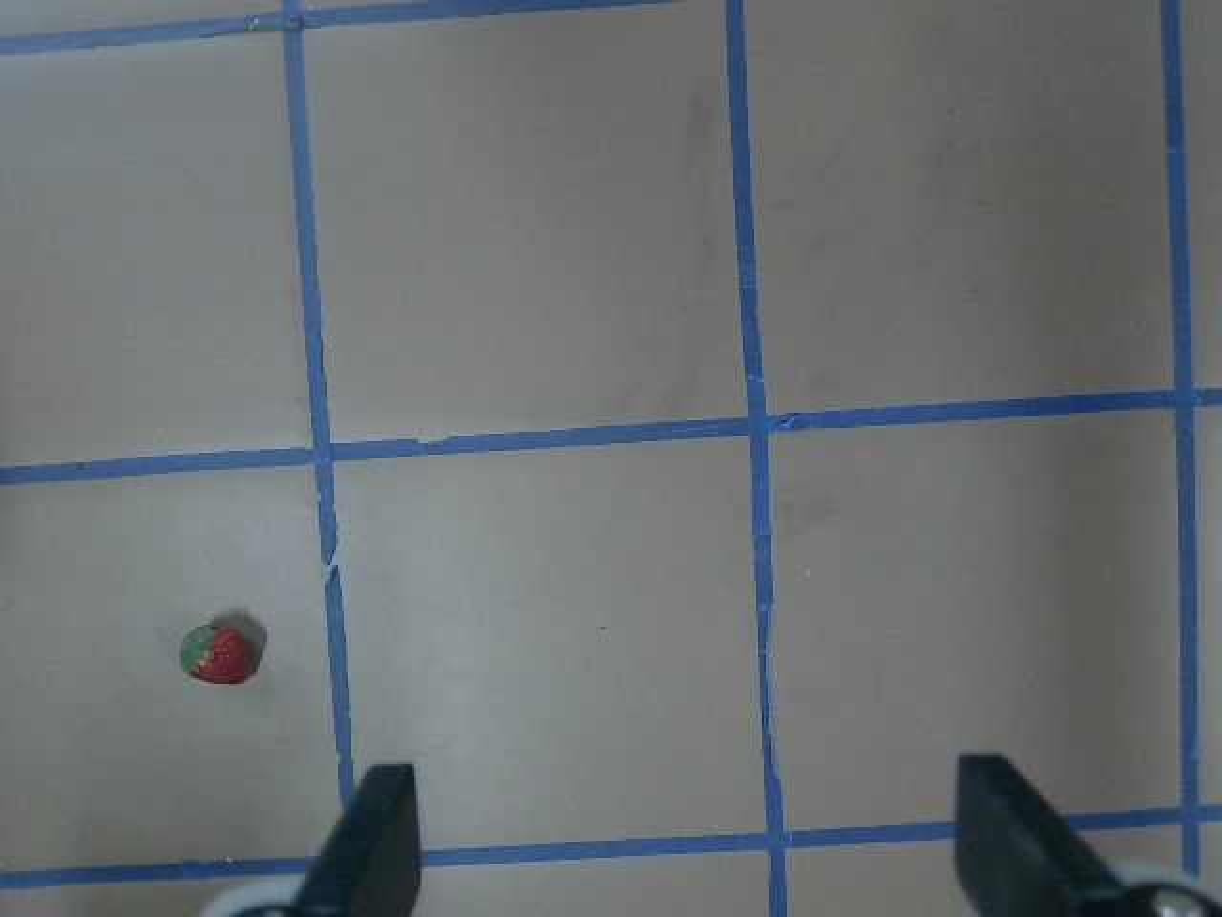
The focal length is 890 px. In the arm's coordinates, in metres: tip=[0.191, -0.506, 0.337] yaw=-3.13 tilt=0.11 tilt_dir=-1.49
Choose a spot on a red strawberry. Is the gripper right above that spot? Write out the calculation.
Red strawberry: at (218, 658)
Spot straight below the gripper: (647, 567)
Gap right in the picture ≈ -0.231 m
Gap up in the picture ≈ -0.040 m
Picture right, in the arm's axes = (cos(yaw), sin(yaw)) = (cos(-3.13), sin(-3.13)) = (-1.000, -0.012)
Picture up, in the arm's axes = (-sin(yaw), cos(yaw)) = (0.012, -1.000)
Move = gap right × picture right + gap up × picture up = -0.231 × (-1.000, -0.012) + (-0.040) × (0.012, -1.000) = (0.231, 0.043) m
Target = tip + move = (0.191, -0.506) + (0.231, 0.043) = (0.422, -0.463) m
Distance to move = √(0.231² + 0.043²) = 0.235 m
Lined up (within 0.02 m)? 0.235 ≥ 0.02, so no
